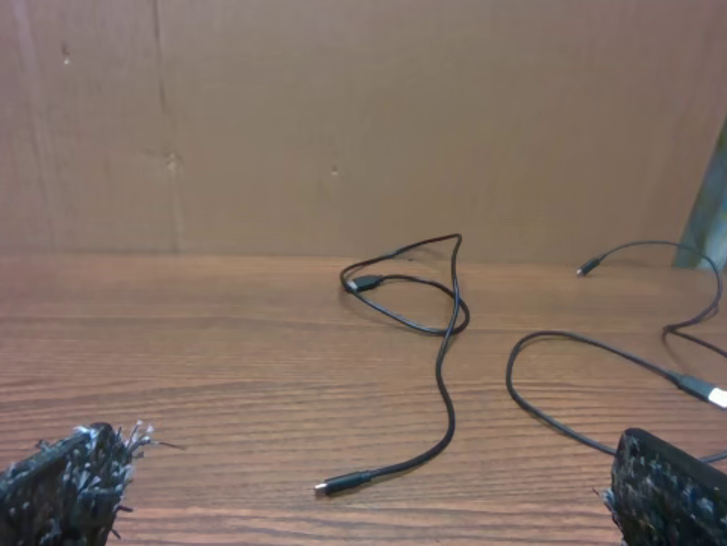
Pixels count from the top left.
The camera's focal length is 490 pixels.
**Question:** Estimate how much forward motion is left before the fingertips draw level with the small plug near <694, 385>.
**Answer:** Around 27.3 centimeters.

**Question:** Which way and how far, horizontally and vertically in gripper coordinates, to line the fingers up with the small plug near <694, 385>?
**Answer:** Right: 27.4 centimeters, then down: 19.5 centimeters.

